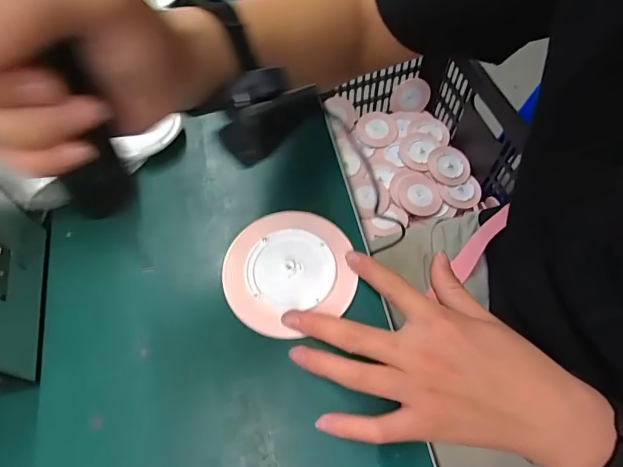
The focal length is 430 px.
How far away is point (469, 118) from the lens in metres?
0.97

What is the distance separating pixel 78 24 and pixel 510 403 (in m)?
0.28

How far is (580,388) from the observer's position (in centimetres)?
26.1

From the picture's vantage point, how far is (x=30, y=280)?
31.1cm

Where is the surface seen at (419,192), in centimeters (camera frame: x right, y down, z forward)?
(24.2, -9.2, 97.4)

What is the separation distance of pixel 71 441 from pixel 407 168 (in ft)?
2.84

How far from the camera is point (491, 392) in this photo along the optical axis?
25.8 cm

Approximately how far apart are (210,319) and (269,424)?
0.287 feet

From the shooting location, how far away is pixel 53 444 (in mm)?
282

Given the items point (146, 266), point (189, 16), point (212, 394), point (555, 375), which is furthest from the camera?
point (146, 266)

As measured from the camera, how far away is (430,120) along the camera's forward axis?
1.06 meters

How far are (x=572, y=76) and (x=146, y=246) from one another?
32.0 cm

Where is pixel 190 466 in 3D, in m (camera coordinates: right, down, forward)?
(-0.077, 0.149, 0.278)

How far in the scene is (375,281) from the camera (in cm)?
31.7

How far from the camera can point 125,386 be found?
30.1 cm

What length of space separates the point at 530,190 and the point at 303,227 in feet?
0.63

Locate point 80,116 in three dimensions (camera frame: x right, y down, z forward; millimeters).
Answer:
(-86, -44, 162)

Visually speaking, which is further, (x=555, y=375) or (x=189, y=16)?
(x=555, y=375)

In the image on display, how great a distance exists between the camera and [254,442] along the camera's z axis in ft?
0.93

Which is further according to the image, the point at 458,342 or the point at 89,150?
the point at 458,342

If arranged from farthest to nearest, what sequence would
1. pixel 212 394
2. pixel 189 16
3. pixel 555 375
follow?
pixel 212 394, pixel 555 375, pixel 189 16

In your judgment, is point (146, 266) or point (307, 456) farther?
point (146, 266)

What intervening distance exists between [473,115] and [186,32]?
0.88m
